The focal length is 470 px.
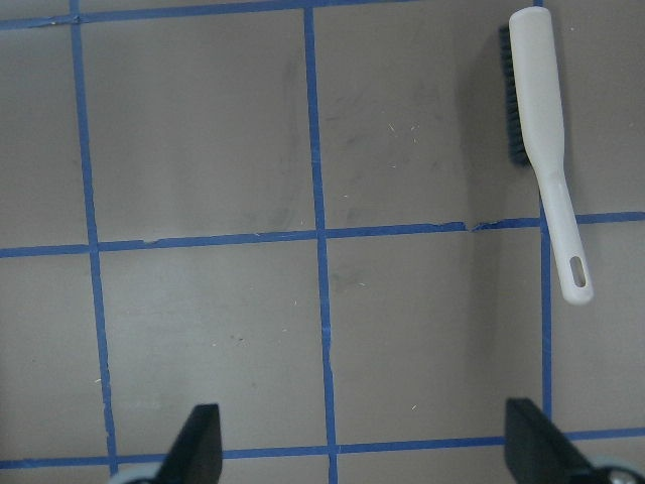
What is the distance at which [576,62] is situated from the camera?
1.566 ft

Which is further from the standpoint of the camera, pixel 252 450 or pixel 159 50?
pixel 252 450

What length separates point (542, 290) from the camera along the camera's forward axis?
0.50m

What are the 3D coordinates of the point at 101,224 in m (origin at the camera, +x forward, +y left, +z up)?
(0.497, 0.237, 0.020)

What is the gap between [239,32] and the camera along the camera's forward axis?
47.8cm

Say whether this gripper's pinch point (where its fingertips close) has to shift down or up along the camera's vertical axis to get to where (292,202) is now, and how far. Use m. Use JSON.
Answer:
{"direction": "up", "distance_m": 0.101}

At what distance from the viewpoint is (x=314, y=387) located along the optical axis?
1.676ft

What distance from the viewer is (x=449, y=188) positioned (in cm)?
49.1

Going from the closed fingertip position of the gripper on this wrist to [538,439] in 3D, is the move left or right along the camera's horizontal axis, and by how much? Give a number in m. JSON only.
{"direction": "right", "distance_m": 0.044}

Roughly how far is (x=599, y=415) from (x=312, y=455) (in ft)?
1.04

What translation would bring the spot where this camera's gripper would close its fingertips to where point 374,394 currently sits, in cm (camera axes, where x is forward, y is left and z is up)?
(35.0, -4.3, -10.7)

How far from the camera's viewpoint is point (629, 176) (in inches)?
19.20

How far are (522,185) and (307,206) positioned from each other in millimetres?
226

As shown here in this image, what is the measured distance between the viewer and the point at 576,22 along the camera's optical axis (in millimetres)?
474

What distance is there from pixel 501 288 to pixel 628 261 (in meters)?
0.14

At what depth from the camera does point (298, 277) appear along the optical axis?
500 mm

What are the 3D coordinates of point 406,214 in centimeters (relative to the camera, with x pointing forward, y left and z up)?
(49.3, -8.7, 3.1)

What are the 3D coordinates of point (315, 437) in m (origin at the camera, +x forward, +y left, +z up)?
(0.516, 0.009, -0.213)

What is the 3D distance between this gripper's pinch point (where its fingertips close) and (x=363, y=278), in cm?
34.1

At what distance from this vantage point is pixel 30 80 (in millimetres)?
484

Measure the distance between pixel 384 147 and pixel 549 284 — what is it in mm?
229

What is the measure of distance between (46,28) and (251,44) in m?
0.21

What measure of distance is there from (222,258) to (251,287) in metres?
0.04

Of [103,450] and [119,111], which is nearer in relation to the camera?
[119,111]
